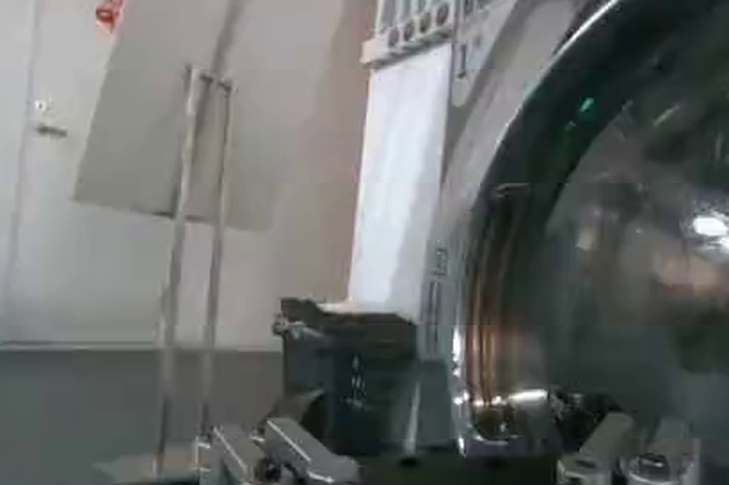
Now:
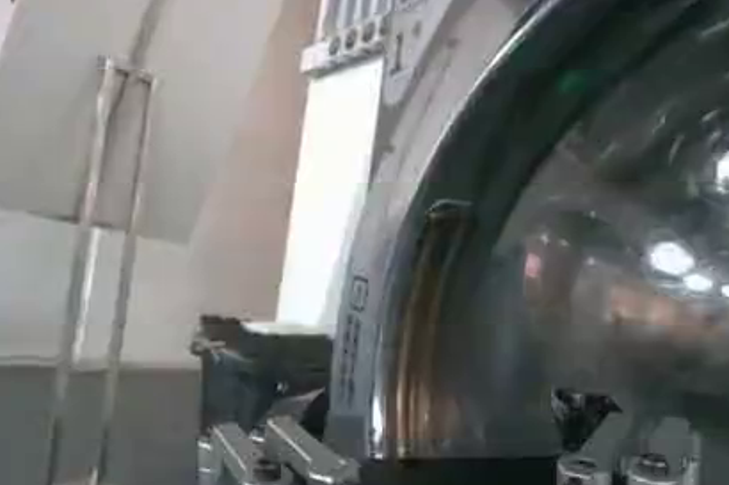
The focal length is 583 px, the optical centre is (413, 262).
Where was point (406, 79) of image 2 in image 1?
[470, 81]
